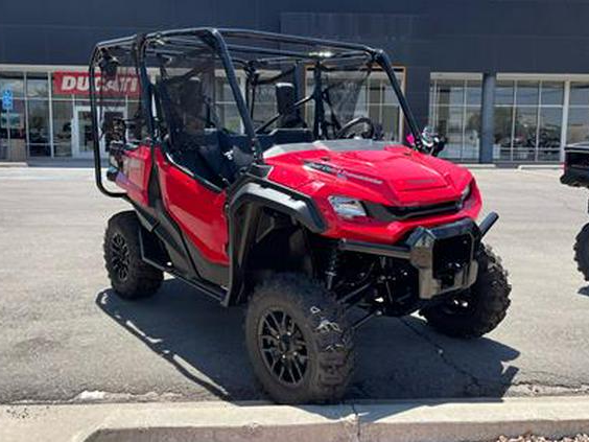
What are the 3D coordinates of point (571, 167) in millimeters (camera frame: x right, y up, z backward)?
(2983, 573, -6898)

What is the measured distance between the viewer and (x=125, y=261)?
6064 mm

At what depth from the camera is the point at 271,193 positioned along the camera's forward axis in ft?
12.8

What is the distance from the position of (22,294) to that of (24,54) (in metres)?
21.0

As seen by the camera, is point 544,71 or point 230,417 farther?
point 544,71

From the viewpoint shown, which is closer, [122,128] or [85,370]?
[85,370]

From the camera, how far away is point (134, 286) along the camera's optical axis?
5.97 m

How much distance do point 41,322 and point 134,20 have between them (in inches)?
841

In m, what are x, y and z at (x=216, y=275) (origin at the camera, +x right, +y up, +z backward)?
(-0.58, -0.40, -4.74)

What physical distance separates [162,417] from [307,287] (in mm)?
1116

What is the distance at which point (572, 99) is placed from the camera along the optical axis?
29601 mm

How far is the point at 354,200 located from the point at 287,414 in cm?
129

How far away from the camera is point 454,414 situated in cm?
369

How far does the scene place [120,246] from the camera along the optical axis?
20.1ft

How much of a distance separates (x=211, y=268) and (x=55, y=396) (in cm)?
138

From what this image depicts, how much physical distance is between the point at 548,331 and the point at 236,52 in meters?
3.55

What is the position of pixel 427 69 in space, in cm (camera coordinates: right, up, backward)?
(533, 606, -2560)

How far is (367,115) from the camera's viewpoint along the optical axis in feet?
18.1

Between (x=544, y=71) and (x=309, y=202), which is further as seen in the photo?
(x=544, y=71)

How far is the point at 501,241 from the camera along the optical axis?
9.63 m

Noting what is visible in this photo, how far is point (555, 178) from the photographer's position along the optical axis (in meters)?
21.7

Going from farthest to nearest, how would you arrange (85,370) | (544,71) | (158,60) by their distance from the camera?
(544,71) → (158,60) → (85,370)

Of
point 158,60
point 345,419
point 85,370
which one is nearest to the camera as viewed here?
point 345,419
